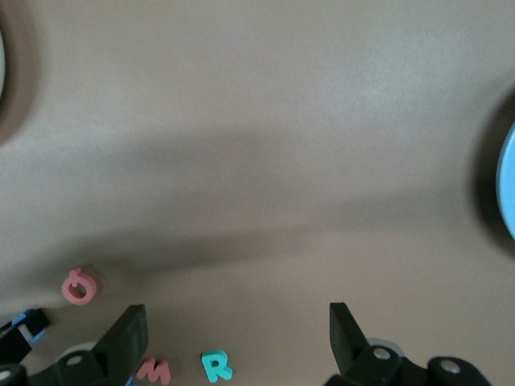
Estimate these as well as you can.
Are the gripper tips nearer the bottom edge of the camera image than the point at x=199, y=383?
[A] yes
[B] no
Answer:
B
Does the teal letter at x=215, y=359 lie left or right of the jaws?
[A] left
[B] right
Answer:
A
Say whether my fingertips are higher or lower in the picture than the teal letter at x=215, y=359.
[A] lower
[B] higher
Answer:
B
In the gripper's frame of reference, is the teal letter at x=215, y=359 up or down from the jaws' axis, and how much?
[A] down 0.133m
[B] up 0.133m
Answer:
A
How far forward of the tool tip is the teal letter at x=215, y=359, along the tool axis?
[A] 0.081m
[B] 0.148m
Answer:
B
